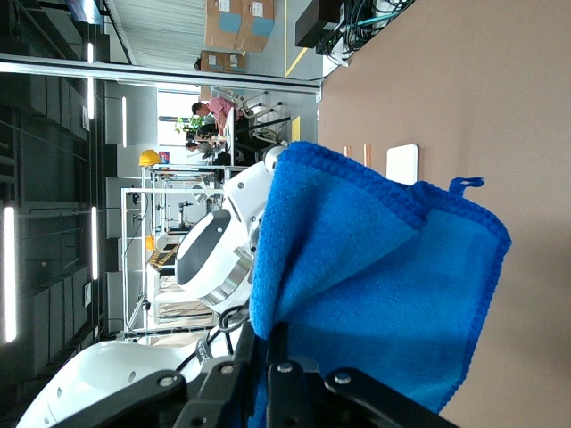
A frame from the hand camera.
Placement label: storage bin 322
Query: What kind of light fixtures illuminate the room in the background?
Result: Bright linear ceiling lights
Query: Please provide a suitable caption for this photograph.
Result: A robotic gripper holds up a blue cloth in an indoor workspace.
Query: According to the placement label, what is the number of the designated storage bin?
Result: 322
Query: Going by depth from the camera, is the towel seen at (384, 286) the nearer one relative to the surface at (494, 63)? (Y/N)
Result: Y.
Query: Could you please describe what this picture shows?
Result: The picture, which appears rotated sideways, shows a blue cloth held in a black gripper above a brown surface, with a white robotic arm, metal frames, cardboard boxes and people seated in the background.
